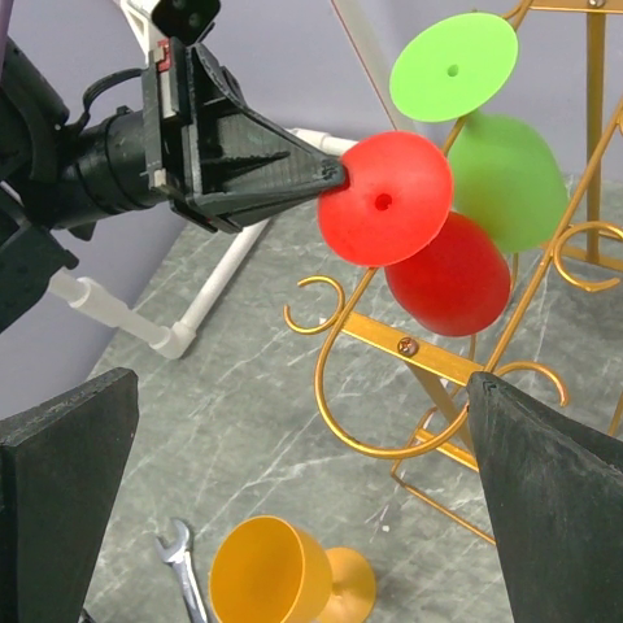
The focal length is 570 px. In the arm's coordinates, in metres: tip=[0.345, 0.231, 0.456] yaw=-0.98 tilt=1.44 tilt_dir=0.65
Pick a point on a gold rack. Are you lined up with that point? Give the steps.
Gold rack: pixel (435, 364)
Where the gripper would land if lowered straight down: (531, 571)
Gap right in the picture: about 0.011 m, ignoring height (the point only appears left of the landing spot because of the viewpoint)
Gap up in the picture: about 0.052 m
Picture right, in the arm's axes = (cos(yaw), sin(yaw)) = (cos(-0.98), sin(-0.98)) = (0.557, -0.830)
Picture up, in the arm's axes = (-sin(yaw), cos(yaw)) = (0.830, 0.557)
Move = gap right * picture right + gap up * picture up = 0.011 * (0.557, -0.830) + 0.052 * (0.830, 0.557) = (0.049, 0.020) m
New position = tip + move = (0.345, 0.231) + (0.049, 0.020) = (0.394, 0.251) m
Distance to move = sqrt(0.049^2 + 0.020^2) = 0.053 m
Lined up (within 0.02 m)? 0.053 >= 0.02, so no
